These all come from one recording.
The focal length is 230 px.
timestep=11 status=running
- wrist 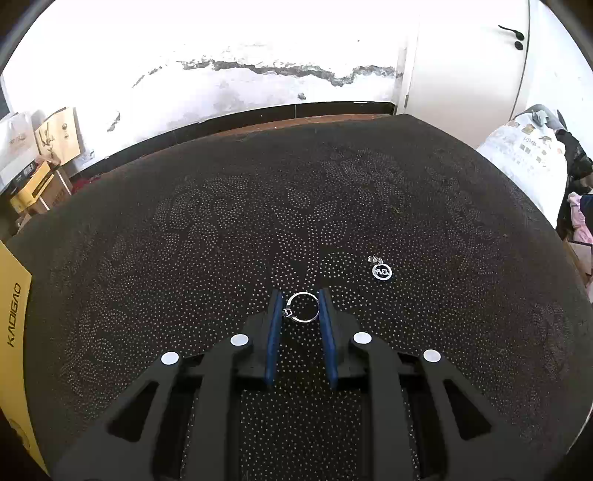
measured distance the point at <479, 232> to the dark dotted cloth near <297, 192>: 17.6 centimeters
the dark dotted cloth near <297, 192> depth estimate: 19.1 centimeters
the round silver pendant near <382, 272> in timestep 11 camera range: 14.0 centimeters
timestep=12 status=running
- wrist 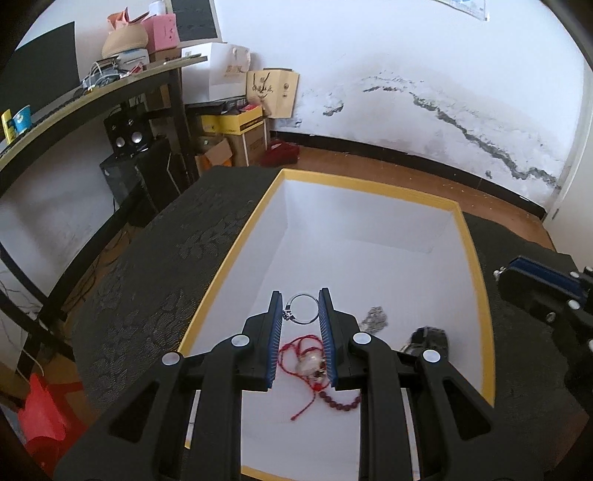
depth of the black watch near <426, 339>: 18.2 centimeters
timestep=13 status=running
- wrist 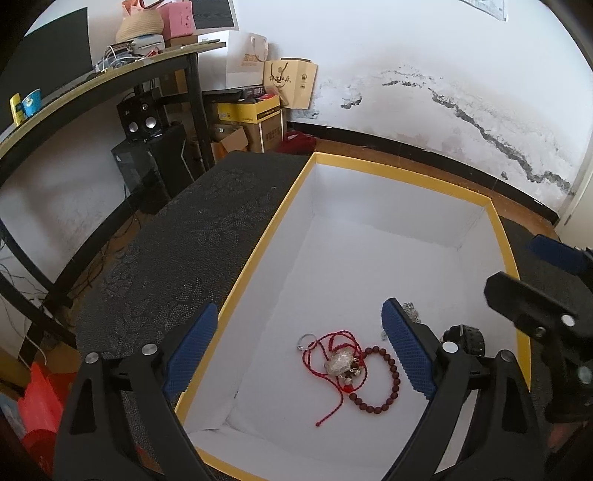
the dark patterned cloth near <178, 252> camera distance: 30.3 centimeters
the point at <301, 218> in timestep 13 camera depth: 27.0 centimeters
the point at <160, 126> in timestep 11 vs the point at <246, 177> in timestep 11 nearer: the point at <246, 177> in timestep 11
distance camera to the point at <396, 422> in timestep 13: 15.3 centimeters
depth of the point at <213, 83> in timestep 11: 102.5 centimeters
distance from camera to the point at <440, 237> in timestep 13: 28.2 centimeters
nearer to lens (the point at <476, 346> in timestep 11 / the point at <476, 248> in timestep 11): the point at <476, 346> in timestep 11
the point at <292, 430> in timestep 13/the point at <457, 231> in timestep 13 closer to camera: the point at <292, 430> in timestep 13
